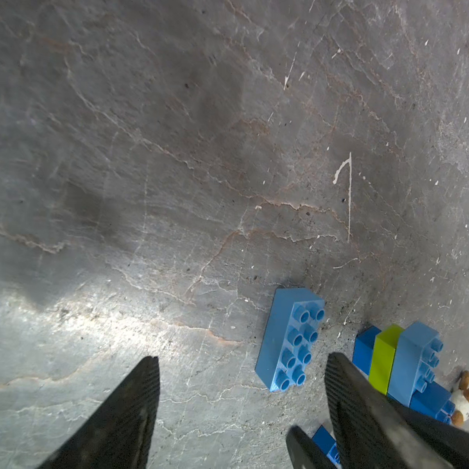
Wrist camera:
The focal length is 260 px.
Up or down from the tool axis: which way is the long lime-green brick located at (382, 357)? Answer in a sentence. Go down.
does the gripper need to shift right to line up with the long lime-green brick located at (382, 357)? yes
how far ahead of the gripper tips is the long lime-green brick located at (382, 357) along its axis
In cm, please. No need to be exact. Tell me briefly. 10 cm in the pointing direction.
